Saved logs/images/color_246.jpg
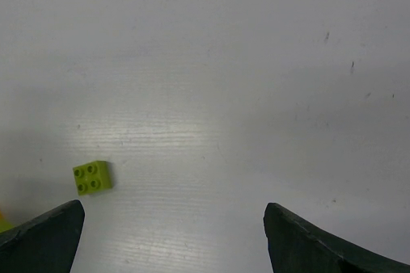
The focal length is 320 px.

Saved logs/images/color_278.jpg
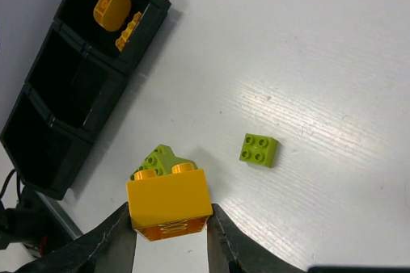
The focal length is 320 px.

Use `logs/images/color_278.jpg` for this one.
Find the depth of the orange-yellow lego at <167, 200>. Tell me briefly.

The depth is 12.4 centimeters.

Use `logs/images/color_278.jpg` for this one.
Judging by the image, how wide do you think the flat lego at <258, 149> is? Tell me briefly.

3.7 centimeters wide.

